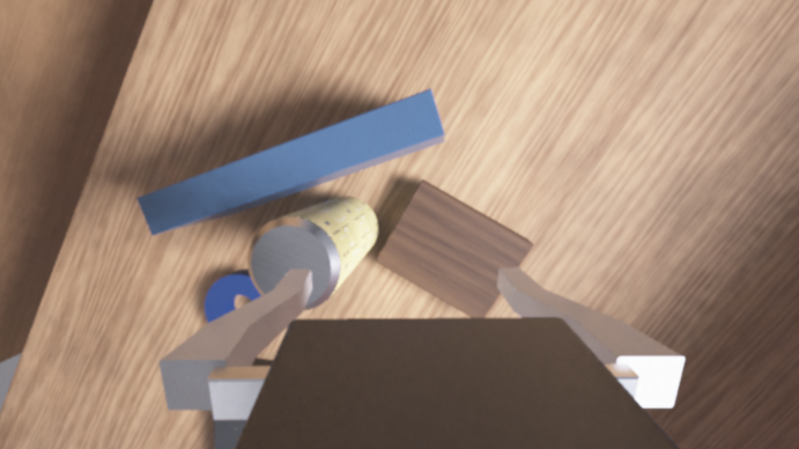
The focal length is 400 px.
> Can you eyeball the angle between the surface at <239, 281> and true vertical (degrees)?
89°
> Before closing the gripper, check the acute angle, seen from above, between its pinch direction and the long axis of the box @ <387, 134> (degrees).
18°
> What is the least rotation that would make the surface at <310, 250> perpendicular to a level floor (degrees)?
90°
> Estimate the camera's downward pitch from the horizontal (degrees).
79°
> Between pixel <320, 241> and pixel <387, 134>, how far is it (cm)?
7.1cm
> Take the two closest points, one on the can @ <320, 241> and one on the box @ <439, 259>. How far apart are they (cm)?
0.9cm
